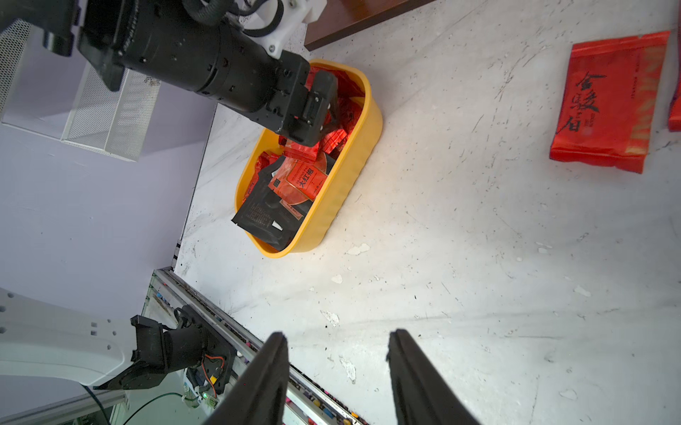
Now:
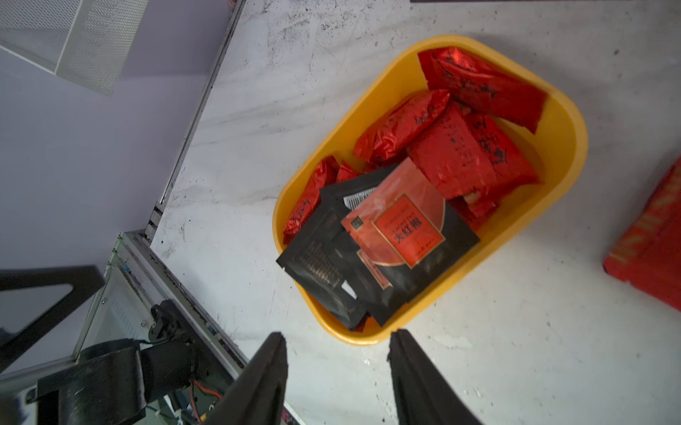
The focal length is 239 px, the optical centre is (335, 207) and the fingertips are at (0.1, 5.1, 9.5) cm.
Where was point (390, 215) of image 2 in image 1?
[295, 171]
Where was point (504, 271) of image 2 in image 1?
[378, 189]
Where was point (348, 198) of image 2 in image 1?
[274, 172]
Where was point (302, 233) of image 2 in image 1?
[247, 200]
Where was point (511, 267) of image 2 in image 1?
[381, 185]
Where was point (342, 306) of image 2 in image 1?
[273, 237]
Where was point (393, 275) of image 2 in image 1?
[303, 208]
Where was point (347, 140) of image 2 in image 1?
[272, 140]
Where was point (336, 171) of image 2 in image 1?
[268, 160]
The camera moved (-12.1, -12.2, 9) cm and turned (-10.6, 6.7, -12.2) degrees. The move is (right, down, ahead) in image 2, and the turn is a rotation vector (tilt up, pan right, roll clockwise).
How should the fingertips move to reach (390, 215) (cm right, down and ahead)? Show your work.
In image 1: (295, 171)
Lens distortion: small
Without the rotation = (295, 171) rotated by (10.6, -6.7, 12.2) degrees = (277, 111)
Parallax in x = 277 − 390 = -113 px
Pixels from centre = 277 − 335 = -58 px
Depth = (focal length × move right − pixels from centre × move ahead) / parallax = (239 × (-12.1) − (-58) × 9) / (-113) = (-2891.9 − (-522)) / (-113) = -2369.9 / (-113) = 21.0 cm
Right of the camera = (x − centre x) × depth / focal length = (390 − 335) × 21.0 / 239 = 4.8 cm
Down from the camera = (y − centre y) × depth / focal length = (215 − 207) × 21.0 / 239 = 0.7 cm
From the fingertips = (right, down, depth) − fingertips = (4.8, 0.7, 21.0) − (0.1, 5.1, 9.5) = (4.7, -4.4, 11.5) cm
If I closed now, would that point be between the fingertips? no
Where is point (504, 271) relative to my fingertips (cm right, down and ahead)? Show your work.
In image 1: (378, 189)
Lens distortion: small
Without the rotation = (378, 189) rotated by (10.6, -6.7, 12.2) degrees = (358, 151)
Parallax in x = 358 − 504 = -146 px
Pixels from centre = 358 − 335 = 23 px
Depth = (focal length × move right − pixels from centre × move ahead) / parallax = (239 × (-12.1) − 23 × 9) / (-146) = (-2891.9 − 207) / (-146) = -3098.9 / (-146) = 21.2 cm
Right of the camera ≈ 15.0 cm
Down from the camera ≈ 5.3 cm
From the fingertips = (right, down, depth) − fingertips = (15.0, 5.3, 21.2) − (0.1, 5.1, 9.5) = (14.9, 0.2, 11.7) cm
If I closed now, would that point be between the fingertips? no
